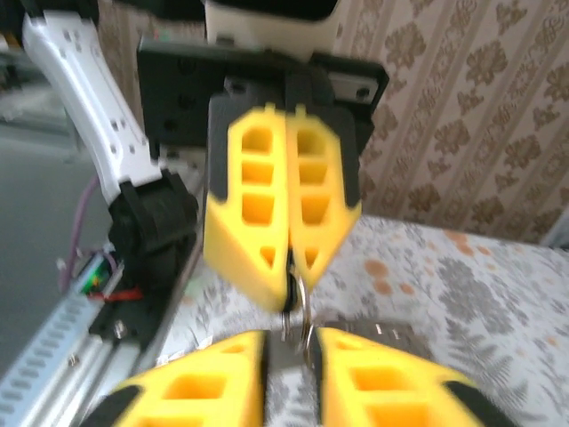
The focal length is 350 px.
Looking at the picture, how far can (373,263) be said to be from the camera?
0.558m

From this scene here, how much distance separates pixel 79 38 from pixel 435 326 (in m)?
0.554

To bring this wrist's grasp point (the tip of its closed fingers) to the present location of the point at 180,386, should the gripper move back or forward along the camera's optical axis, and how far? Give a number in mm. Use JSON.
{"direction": "back", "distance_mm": 26}

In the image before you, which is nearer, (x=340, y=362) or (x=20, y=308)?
(x=340, y=362)

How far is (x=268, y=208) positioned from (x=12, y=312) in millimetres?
422

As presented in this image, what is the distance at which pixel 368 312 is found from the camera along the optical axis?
0.473 metres

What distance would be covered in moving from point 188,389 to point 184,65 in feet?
0.344

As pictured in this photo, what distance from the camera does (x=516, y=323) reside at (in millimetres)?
501

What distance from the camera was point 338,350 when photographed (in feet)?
0.251

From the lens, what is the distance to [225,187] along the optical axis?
4.19 inches

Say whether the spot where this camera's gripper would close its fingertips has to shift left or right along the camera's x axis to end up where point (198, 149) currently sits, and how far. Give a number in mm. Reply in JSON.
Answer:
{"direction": "left", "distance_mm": 41}

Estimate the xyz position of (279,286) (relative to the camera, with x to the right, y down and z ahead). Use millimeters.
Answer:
(-2, 21, 101)

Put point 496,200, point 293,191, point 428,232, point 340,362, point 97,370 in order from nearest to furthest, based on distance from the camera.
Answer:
point 340,362 < point 293,191 < point 97,370 < point 428,232 < point 496,200

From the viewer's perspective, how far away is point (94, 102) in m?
0.357

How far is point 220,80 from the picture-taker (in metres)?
0.130

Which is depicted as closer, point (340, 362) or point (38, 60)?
point (340, 362)

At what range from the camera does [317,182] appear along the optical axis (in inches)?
4.77

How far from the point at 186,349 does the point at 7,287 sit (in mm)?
230

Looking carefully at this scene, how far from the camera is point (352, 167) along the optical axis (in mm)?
121

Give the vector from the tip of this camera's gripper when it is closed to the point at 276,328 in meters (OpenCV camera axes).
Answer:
(-0.014, 0.106, 0.333)

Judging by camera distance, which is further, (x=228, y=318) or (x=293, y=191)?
(x=228, y=318)

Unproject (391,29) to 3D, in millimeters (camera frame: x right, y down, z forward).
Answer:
(170, -297, 558)

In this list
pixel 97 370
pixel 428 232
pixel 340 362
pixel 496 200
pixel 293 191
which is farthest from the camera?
pixel 496 200

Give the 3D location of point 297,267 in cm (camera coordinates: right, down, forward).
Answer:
(0.3, 1.6, 10.4)

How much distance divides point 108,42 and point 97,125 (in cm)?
31.8

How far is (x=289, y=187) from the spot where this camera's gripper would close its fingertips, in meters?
0.048

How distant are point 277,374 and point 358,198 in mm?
321
